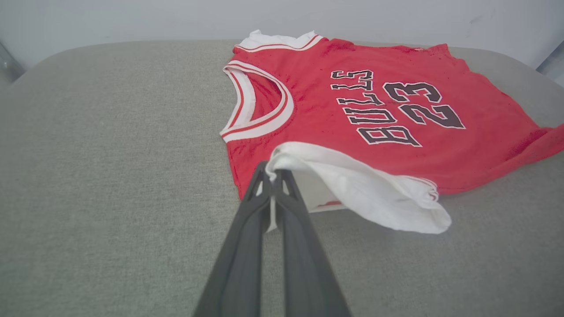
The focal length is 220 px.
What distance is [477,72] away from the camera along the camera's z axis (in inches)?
15.40

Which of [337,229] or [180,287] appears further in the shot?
[337,229]

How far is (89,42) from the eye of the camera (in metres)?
0.566

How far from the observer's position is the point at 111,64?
0.331 metres

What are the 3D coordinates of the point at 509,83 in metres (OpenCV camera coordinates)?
(0.426, -0.128, 0.384)

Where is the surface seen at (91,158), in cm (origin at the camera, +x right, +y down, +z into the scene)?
(-18.9, 0.7, 20.8)

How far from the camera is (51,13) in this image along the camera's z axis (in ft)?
1.631

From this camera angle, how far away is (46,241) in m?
0.161

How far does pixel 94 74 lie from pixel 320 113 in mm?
334

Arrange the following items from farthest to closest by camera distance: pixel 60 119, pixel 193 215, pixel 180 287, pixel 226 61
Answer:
pixel 226 61
pixel 60 119
pixel 193 215
pixel 180 287

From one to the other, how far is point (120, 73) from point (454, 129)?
1.526 feet

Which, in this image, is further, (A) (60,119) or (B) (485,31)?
(B) (485,31)

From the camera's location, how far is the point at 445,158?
0.239m

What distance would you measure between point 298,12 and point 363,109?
44.9 cm

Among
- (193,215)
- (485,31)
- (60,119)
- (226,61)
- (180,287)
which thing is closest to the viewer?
(180,287)

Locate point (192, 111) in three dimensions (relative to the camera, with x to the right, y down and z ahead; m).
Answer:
(-0.107, -0.049, 0.259)

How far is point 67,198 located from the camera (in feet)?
0.597

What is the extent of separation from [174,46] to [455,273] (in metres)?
0.494

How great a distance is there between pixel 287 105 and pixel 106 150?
202 mm

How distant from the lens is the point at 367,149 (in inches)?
9.42

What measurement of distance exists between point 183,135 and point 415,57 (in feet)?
1.409

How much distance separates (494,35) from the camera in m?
0.719
